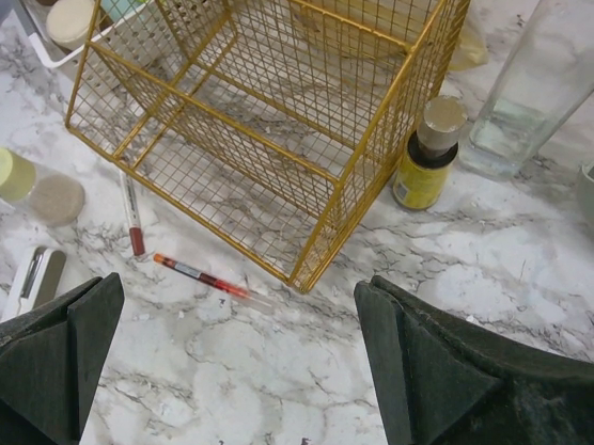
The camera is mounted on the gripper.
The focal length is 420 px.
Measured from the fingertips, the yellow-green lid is 352 mm away.
